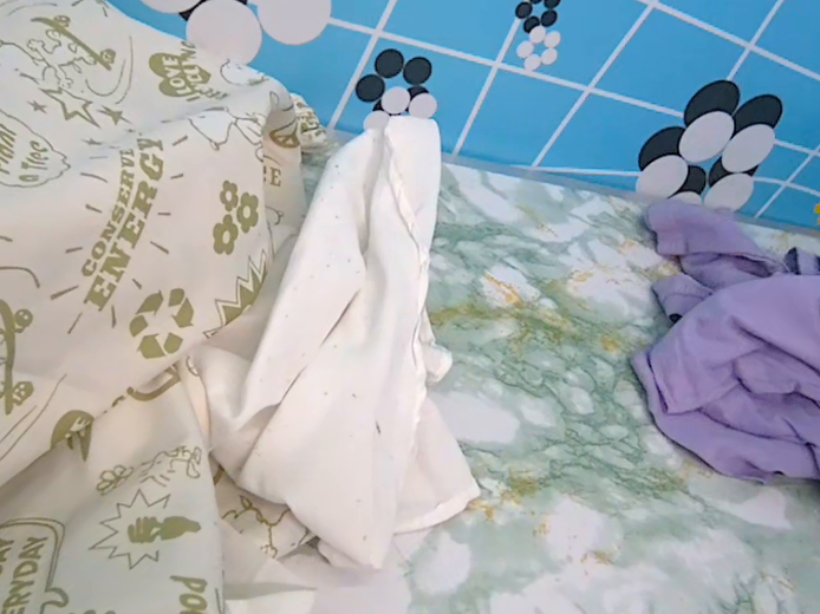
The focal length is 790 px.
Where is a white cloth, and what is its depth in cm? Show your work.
Location: (353, 367)
Edge pixels: (311, 205), (349, 566)
Span in pixels = sqrt((349 - 311)**2 + (566 - 205)**2) = 363 px
True span ~ 17.6 cm
Depth = focal length * true span / span in pixels = 790 * 17.6 / 363 = 38.3 cm
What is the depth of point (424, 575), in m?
0.423
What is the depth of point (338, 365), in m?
0.407
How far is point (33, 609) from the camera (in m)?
0.269
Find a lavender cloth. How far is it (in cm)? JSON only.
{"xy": [808, 379], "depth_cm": 59.5}
